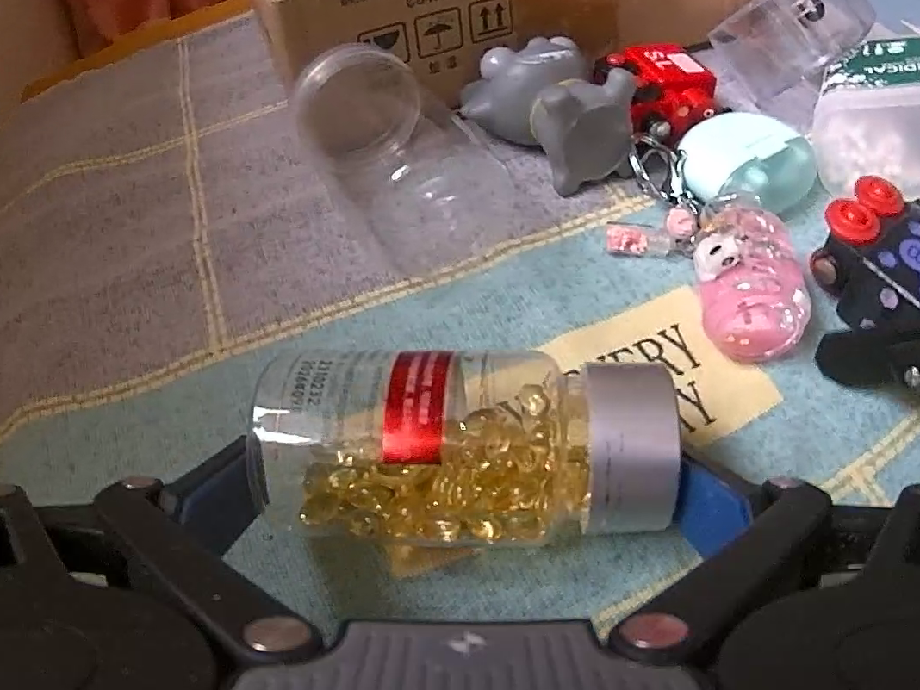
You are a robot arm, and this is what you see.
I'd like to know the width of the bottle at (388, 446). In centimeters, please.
4.1
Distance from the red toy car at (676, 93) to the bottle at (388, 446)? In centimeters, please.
19.1
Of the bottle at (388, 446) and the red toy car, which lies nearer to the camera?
bottle
